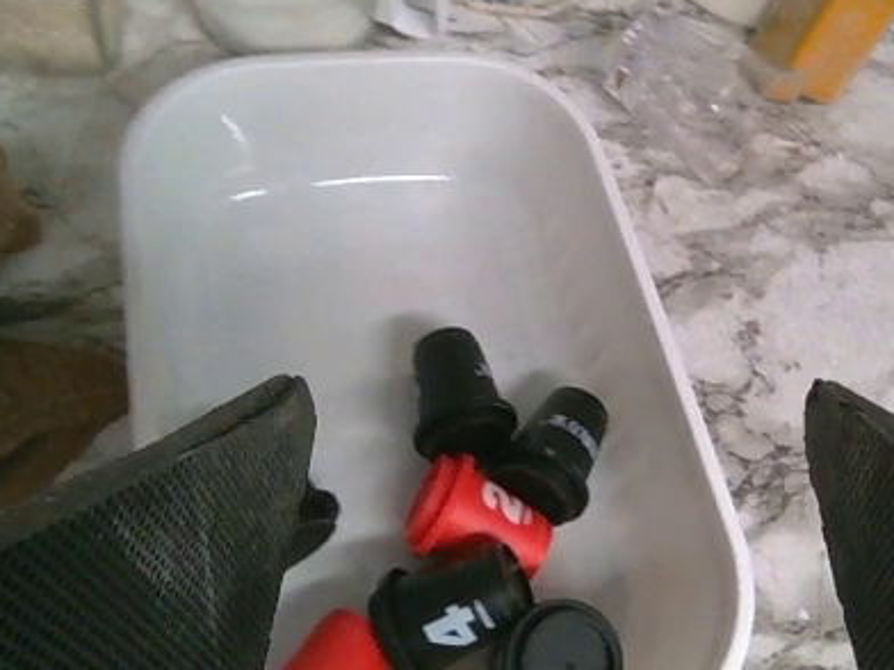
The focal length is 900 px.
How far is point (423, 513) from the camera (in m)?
0.278
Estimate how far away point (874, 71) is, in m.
0.498
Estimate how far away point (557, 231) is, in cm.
35.3
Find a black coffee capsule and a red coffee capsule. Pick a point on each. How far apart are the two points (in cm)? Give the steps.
Black coffee capsule: pixel (445, 611), depth ≈ 25.6 cm
Red coffee capsule: pixel (461, 509), depth ≈ 27.6 cm
Difference in the image plane ≈ 2.5 cm
Depth difference = 27.6 - 25.6 = 2.0 cm
Distance = sqrt(difference in the image plane^2 + depth difference^2) = sqrt(2.5^2 + 2.0^2) = 3.2 cm
